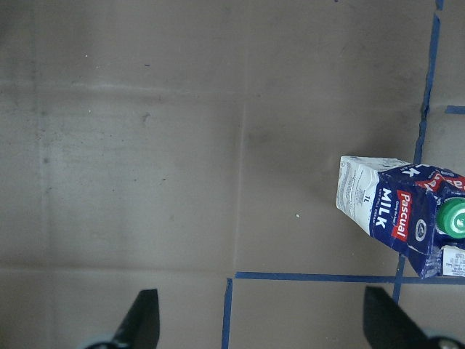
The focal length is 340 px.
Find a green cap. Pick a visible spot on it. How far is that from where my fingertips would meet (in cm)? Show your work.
Where the fingertips would meet: pixel (259, 297), depth ~ 16.0 cm
Green cap: pixel (451, 214), depth ~ 25.7 cm
Forward = object depth - fingertip depth = 25.7 - 16.0 = 9.7 cm
Right of the fingertips ~ 15.5 cm
Down from the fingertips ~ -2.8 cm
Straight-line distance = sqrt(forward**2 + right**2 + down**2) = sqrt(9.7**2 + 15.5**2 + (-2.8)**2) = 18.5 cm
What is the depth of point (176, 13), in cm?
39.6
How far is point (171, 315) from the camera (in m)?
0.470
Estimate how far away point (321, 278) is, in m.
0.469
